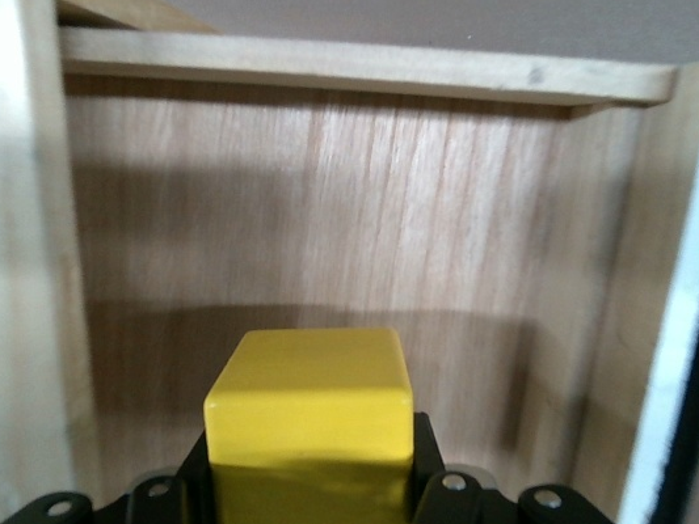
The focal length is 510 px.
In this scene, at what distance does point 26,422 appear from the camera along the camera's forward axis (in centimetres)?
12.5

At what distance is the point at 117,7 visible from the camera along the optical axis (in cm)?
13.0

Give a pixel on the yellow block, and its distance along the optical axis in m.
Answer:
[308,432], 0.120 m

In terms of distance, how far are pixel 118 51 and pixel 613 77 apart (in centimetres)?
12.4

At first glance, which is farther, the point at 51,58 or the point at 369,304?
the point at 369,304

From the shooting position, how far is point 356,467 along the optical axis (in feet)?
0.397

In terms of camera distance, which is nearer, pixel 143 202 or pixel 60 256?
pixel 60 256

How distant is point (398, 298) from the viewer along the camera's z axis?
7.76 inches

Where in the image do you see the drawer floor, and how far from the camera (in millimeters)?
(363, 224), 190 millimeters

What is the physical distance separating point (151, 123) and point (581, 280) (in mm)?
158

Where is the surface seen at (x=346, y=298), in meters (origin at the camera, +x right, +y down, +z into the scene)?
(-0.001, 0.014, 0.197)

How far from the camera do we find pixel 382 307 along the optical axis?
0.198 meters

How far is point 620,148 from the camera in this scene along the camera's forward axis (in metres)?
0.144

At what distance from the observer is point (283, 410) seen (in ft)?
0.391

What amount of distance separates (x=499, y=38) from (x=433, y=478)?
25.2cm

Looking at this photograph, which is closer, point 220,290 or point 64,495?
point 64,495

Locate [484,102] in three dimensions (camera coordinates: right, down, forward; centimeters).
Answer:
(4.7, -5.6, 17.6)

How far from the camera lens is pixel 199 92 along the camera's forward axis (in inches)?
7.00
